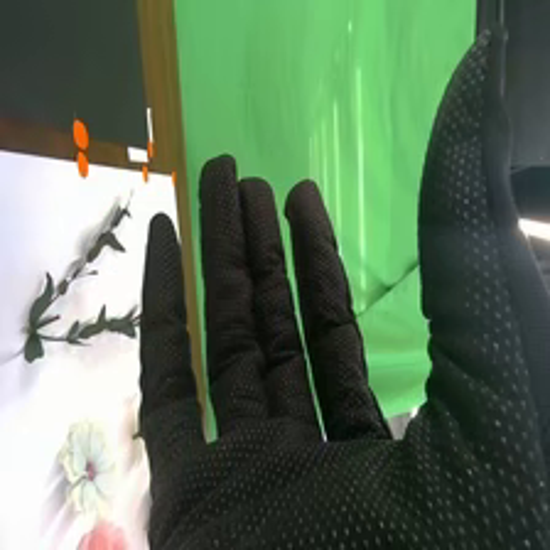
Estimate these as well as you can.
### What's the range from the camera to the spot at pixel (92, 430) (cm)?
23.3cm

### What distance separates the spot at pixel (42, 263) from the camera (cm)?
19.9cm

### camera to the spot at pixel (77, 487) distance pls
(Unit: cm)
21.0cm

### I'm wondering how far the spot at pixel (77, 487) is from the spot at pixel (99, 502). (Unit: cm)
3.0cm

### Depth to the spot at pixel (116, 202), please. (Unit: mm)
289mm

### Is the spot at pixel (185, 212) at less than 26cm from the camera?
no

